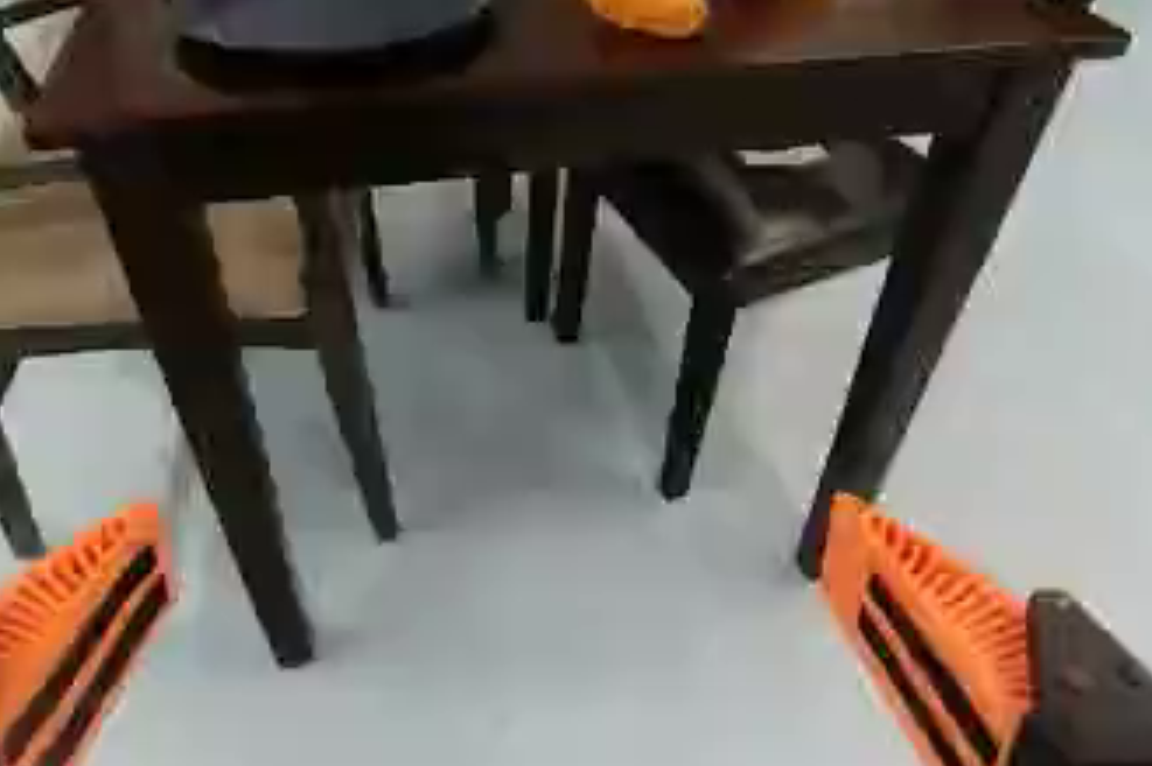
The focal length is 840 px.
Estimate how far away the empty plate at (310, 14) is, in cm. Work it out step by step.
Actual size ≈ 23.2 cm
Edges: (173, 21), (491, 5)
Size in pixels = √((491 - 173)² + (21 - 5)²) = 318 px
Depth = focal length × actual size / size in pixels = 840 × 23.2 / 318 = 61.3 cm
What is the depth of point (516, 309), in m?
1.443
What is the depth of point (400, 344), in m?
1.375
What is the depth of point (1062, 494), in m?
1.177
